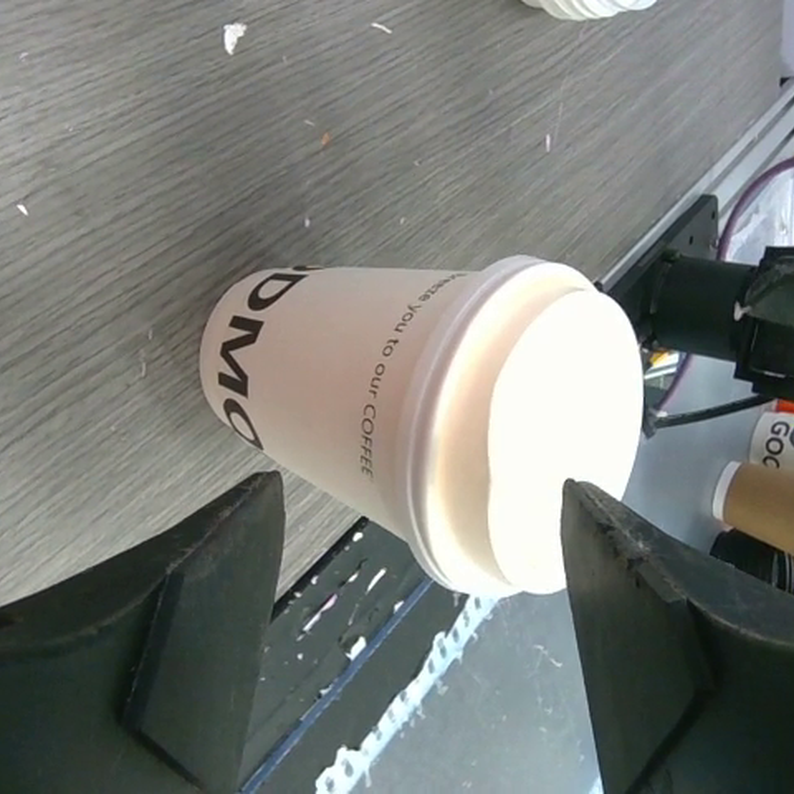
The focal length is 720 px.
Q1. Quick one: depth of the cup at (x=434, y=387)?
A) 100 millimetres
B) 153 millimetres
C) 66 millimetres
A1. B

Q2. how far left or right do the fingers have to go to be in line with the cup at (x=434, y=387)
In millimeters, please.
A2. 3 millimetres right.

